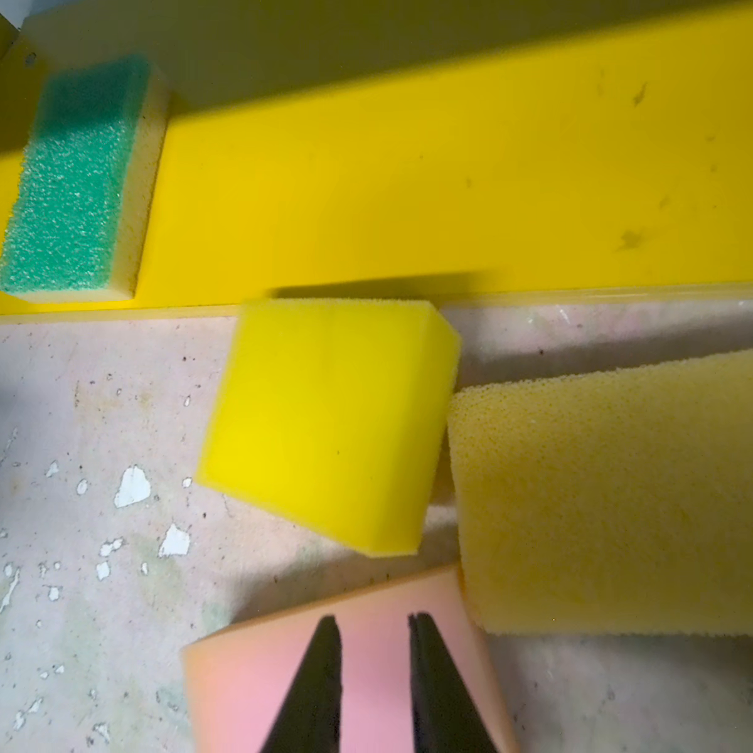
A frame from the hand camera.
> Consider two claims. First: the green sponge seen at x=80, y=213 is farther from the lens than the bright yellow sponge seen at x=323, y=443. Second: the bright yellow sponge seen at x=323, y=443 is farther from the lens than the green sponge seen at x=80, y=213. Which one is correct, the first claim or the second claim?
1) the second claim
2) the first claim
2)
> Would a right-to-left scan of this photo reach the green sponge seen at x=80, y=213 before the bright yellow sponge seen at x=323, y=443?
1) no
2) yes
1)
> To put a marker next to the bright yellow sponge seen at x=323, y=443 on the side farthest from the green sponge seen at x=80, y=213, should it go on the left or right of the bright yellow sponge seen at x=323, y=443 in the photo?
1) right
2) left
1)
> If this scene were split into depth-ordered layers for compositing, would the layer for the bright yellow sponge seen at x=323, y=443 sit below the layer for the green sponge seen at x=80, y=213?
1) yes
2) no
2)
